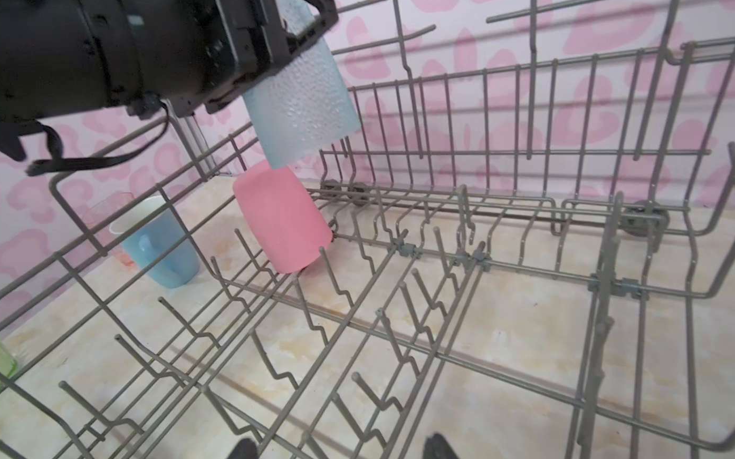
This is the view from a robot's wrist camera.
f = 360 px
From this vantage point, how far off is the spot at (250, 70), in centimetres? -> 19.9 cm
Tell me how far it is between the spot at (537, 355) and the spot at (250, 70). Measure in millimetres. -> 292 mm
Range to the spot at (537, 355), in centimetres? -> 30.0 cm
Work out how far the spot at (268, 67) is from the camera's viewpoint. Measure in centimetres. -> 20.5 cm
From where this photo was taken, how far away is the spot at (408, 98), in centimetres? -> 52.0 cm
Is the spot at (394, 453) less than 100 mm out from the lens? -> No
